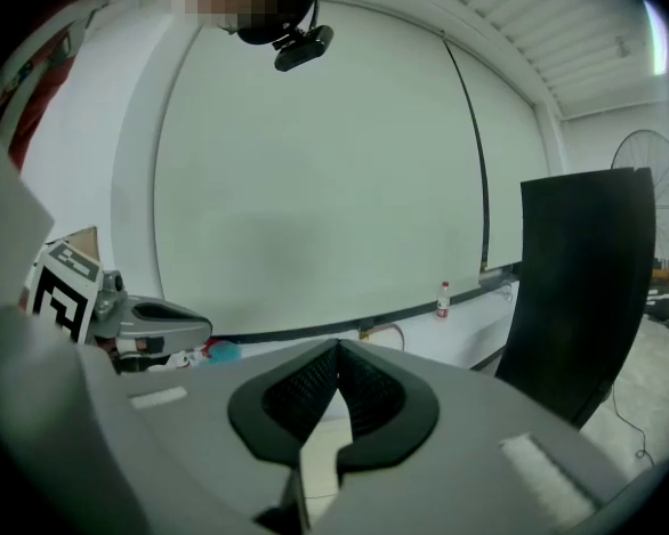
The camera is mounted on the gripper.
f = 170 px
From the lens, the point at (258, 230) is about 59.6cm away.
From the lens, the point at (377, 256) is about 70.7cm away.
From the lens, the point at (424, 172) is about 67.3cm away.
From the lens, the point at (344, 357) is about 10.4cm away.
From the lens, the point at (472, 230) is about 79.2cm away.
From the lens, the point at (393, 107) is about 58.4cm away.
